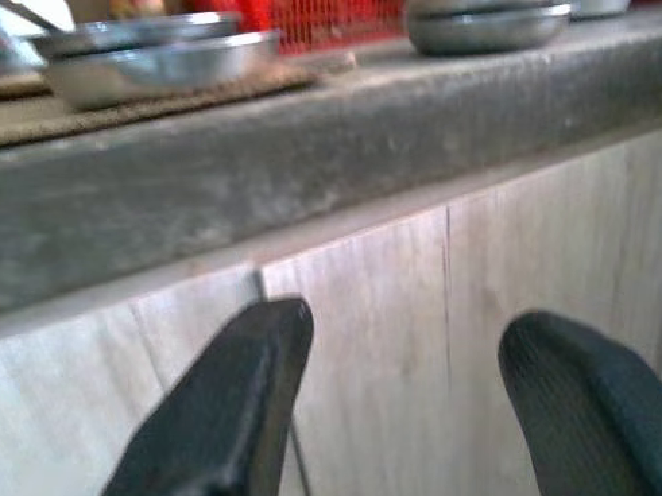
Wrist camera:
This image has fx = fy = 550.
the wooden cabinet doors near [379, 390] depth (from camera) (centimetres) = 42.4
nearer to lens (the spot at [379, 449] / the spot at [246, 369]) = spot at [246, 369]
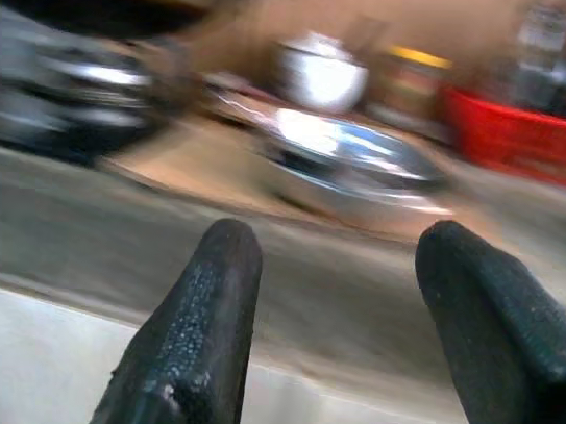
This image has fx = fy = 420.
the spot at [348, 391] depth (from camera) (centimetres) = 27.3
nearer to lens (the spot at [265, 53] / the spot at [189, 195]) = spot at [189, 195]
